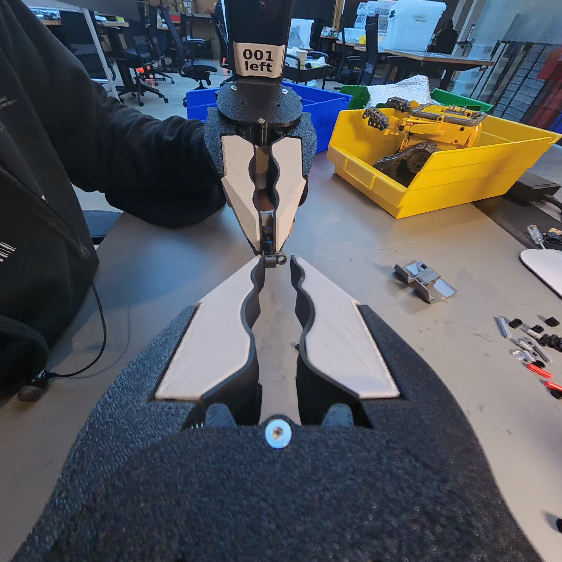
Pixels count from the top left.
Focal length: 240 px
Operator: Give the depth of the surface at 70,173 relative to the camera. Give it in cm. Just the number.
Robot: 31.6
Operator: I want to know how far the surface at 68,197 is from the camera. Give it in cm. Just the number.
Robot: 24.8
Operator: What's the depth of the surface at 231,10 in this frame? Give it in cm. Just the number.
Robot: 15.3
Operator: Say how far the surface at 111,272 is from the surface at 273,66. Give it in cm. Just the number.
Robot: 25.9
